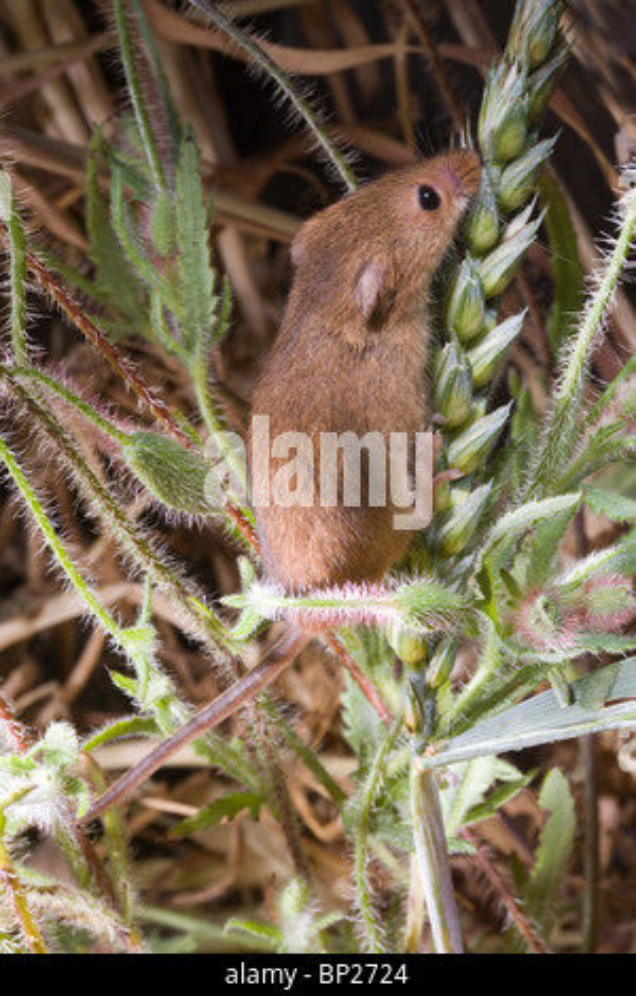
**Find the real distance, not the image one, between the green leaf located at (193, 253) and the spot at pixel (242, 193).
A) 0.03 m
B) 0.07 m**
B) 0.07 m

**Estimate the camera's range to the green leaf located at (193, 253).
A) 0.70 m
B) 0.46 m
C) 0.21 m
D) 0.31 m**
C) 0.21 m

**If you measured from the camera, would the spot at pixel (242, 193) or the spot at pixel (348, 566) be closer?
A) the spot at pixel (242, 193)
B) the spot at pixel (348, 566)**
B) the spot at pixel (348, 566)

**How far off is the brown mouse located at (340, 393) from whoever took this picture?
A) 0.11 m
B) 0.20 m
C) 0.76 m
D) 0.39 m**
B) 0.20 m

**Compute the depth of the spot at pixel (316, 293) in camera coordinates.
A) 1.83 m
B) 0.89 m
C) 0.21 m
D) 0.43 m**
C) 0.21 m

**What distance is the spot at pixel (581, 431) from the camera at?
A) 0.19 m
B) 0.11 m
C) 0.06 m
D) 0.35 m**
A) 0.19 m

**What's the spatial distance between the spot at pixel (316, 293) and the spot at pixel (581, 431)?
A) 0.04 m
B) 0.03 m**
A) 0.04 m

